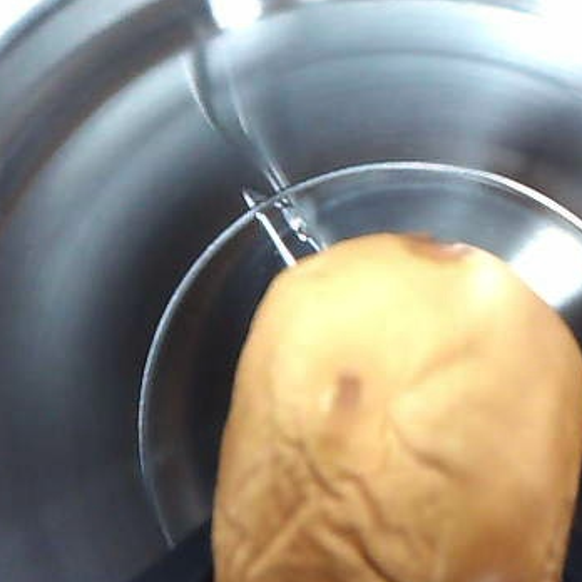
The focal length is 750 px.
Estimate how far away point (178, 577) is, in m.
0.094
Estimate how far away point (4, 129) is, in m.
0.134
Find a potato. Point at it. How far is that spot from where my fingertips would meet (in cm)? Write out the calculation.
Where the fingertips would meet: pixel (379, 523), depth: about 12.3 cm
Potato: pixel (392, 427), depth: about 8.2 cm
Forward = object depth - fingertip depth = 8.2 - 12.3 = -4.1 cm
Right of the fingertips: about 0.1 cm
Down from the fingertips: about -2.0 cm
Total distance = sqrt(forward^2 + right^2 + down^2) = sqrt((-4.1)^2 + 0.1^2 + (-2.0)^2) = 4.6 cm
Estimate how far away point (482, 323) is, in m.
0.086
